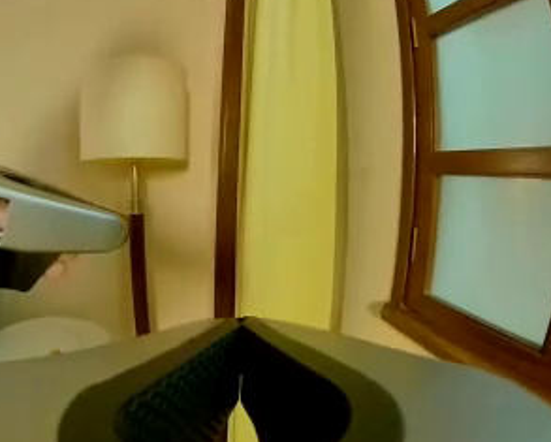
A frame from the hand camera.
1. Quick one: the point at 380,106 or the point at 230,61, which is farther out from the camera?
the point at 230,61
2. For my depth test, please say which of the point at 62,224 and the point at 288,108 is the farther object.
the point at 288,108
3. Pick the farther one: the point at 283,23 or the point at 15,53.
the point at 15,53
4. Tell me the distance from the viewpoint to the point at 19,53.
918 millimetres
